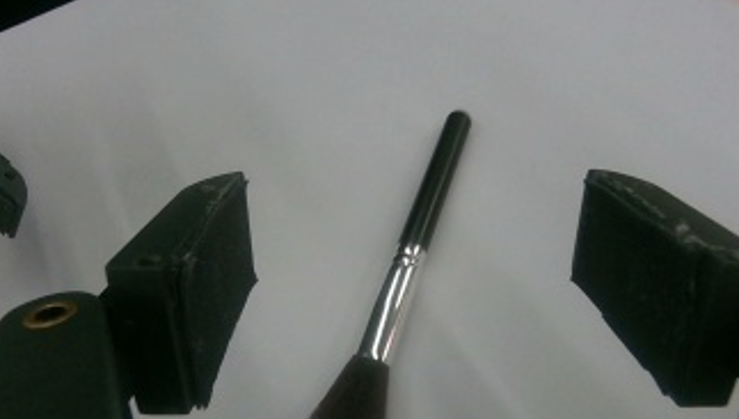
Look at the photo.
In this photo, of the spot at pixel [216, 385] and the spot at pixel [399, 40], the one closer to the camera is the spot at pixel [216, 385].
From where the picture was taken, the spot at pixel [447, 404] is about 6.5 inches away.
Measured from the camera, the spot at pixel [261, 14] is 11.9 inches away.
